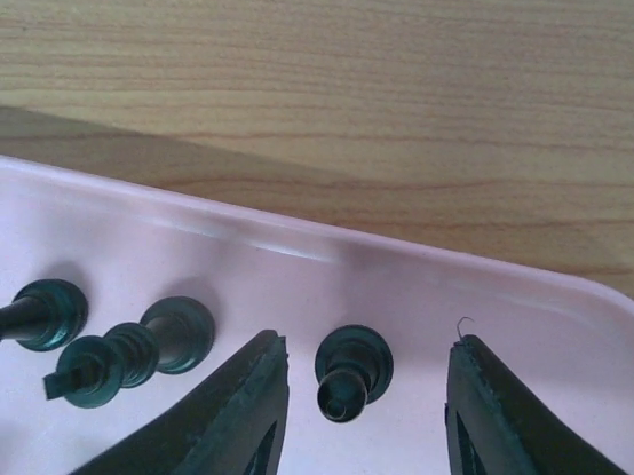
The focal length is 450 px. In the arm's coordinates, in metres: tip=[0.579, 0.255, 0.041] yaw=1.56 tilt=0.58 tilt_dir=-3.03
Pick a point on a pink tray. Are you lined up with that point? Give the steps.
Pink tray: pixel (596, 357)
Going straight down, the gripper lands at: (375, 349)
Error right in the image ≈ 0.055 m
Error up in the image ≈ -0.003 m
Image right, in the arm's axes = (cos(yaw), sin(yaw)) = (cos(1.56), sin(1.56)) = (0.011, 1.000)
Image up, in the arm's axes = (-sin(yaw), cos(yaw)) = (-1.000, 0.011)
Move = error right · image right + error up · image up = 0.055 · (0.011, 1.000) + (-0.003) · (-1.000, 0.011) = (0.004, 0.055) m
Target = tip + move = (0.579, 0.255) + (0.004, 0.055) = (0.583, 0.310) m
Length of the move = √(0.004² + 0.055²) = 0.055 m
Lined up (within 0.02 m)? 0.055 ≥ 0.02, so no
